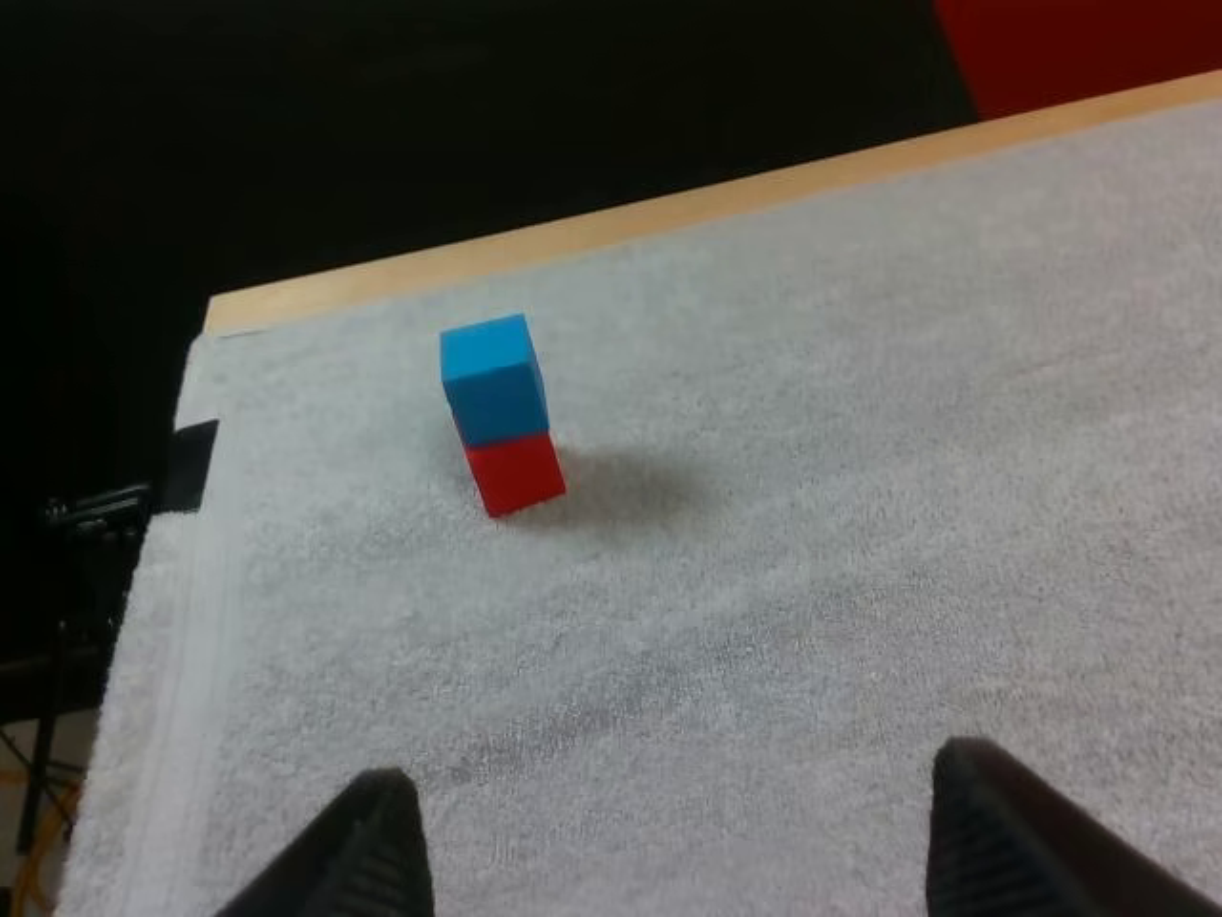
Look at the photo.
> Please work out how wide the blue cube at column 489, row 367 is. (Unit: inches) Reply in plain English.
Measured across, the blue cube at column 489, row 367 comes to 1.6 in.
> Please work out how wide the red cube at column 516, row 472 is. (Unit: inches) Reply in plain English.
Measured across, the red cube at column 516, row 472 comes to 1.5 in.
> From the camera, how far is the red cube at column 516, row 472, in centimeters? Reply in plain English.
The camera is separated from the red cube at column 516, row 472 by 53.0 cm.
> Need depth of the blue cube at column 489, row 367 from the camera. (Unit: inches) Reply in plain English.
The blue cube at column 489, row 367 appears at a camera distance of 19.5 in.
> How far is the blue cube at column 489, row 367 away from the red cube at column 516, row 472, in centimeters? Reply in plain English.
The segment joining the blue cube at column 489, row 367 and the red cube at column 516, row 472 has a length of 5.7 cm.
